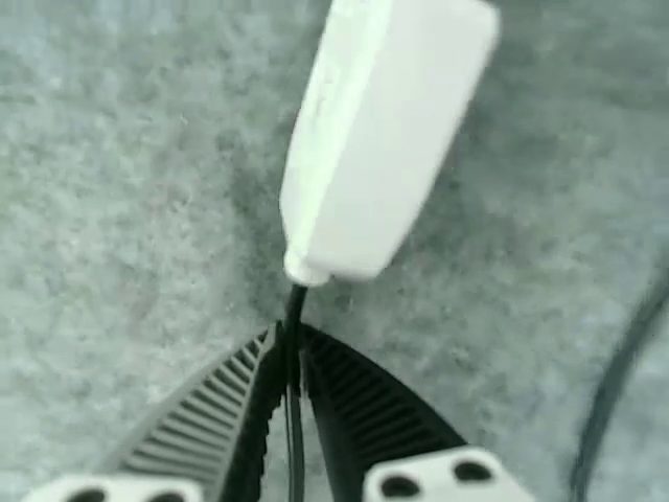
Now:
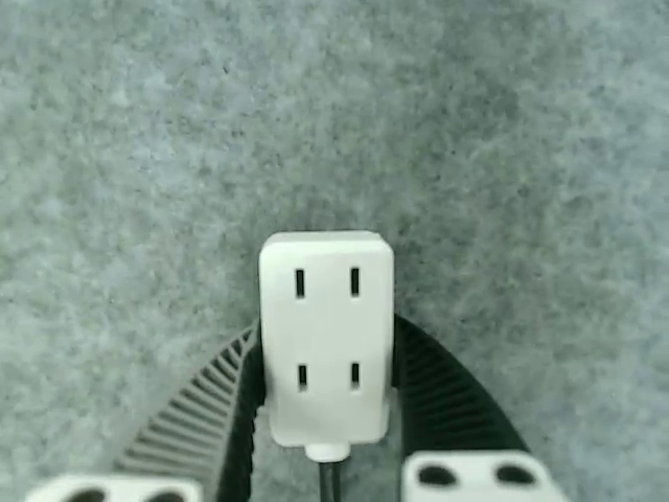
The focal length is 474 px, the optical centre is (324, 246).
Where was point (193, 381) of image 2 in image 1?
on the gripper
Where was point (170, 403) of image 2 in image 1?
on the gripper
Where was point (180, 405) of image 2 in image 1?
on the gripper
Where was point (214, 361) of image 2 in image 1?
on the gripper
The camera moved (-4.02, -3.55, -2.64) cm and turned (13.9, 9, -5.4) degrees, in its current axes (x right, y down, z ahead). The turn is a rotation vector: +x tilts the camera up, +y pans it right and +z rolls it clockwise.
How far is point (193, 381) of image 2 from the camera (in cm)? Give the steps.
Same point in image 1: it moves with the camera, so can't triangulate
Depth by eye ≈ 9.3 cm
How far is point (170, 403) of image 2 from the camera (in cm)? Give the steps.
Same point in image 1: it moves with the camera, so can't triangulate
Depth by eye ≈ 8.8 cm
